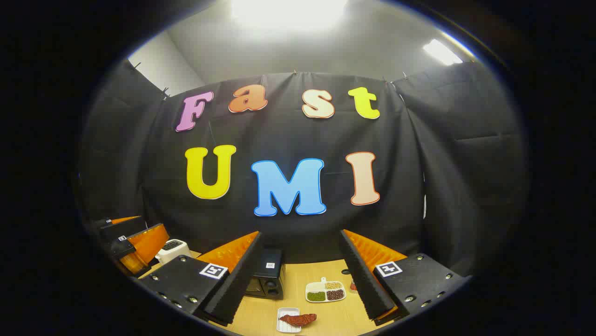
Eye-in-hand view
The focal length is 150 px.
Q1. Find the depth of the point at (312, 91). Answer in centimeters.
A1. 76.1

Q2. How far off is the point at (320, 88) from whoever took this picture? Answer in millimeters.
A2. 774

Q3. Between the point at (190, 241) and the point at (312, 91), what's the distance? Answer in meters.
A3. 1.222

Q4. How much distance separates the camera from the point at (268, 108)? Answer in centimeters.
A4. 71.4

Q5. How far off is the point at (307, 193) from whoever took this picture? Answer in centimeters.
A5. 67.5

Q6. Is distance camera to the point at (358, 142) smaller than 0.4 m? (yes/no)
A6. No

